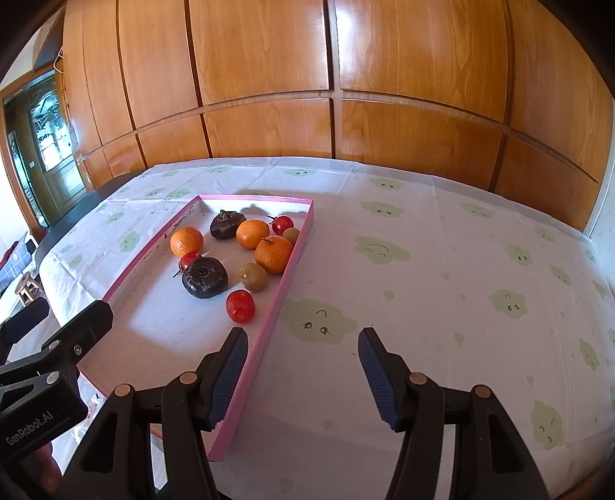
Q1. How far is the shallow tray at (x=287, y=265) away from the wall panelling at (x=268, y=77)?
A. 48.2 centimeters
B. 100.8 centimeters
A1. A. 48.2 centimeters

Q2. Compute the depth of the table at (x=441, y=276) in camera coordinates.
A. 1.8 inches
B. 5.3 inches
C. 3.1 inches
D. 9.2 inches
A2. D. 9.2 inches

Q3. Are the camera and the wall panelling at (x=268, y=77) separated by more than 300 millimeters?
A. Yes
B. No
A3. A. Yes

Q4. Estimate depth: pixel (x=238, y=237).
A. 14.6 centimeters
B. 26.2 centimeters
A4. B. 26.2 centimeters

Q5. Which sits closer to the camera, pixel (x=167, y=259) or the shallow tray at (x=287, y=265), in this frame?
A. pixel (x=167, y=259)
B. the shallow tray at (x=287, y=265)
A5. B. the shallow tray at (x=287, y=265)

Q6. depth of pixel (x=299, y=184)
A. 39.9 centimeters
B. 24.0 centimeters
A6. A. 39.9 centimeters

